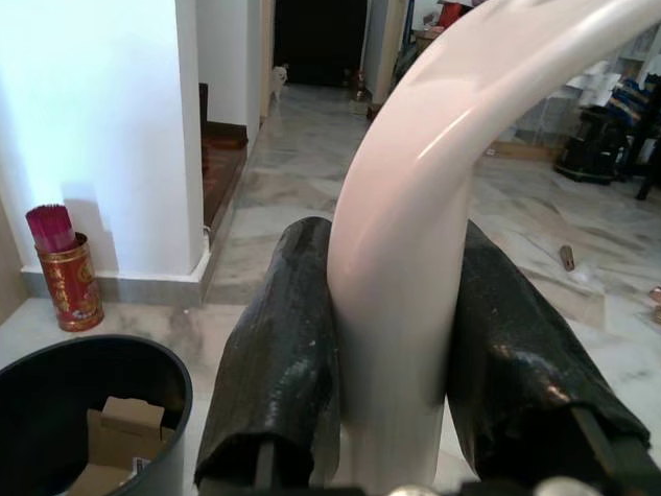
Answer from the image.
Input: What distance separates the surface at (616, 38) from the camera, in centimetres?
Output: It's roughly 6.4 centimetres from the lens.
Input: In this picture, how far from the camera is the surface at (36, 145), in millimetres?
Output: Close to 905 millimetres.
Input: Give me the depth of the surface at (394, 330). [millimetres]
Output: Roughly 63 millimetres.
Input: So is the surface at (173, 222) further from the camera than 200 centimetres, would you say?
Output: no
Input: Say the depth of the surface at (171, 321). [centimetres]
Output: The camera is 104.8 centimetres from the surface at (171, 321).
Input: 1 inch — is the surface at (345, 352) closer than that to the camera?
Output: no
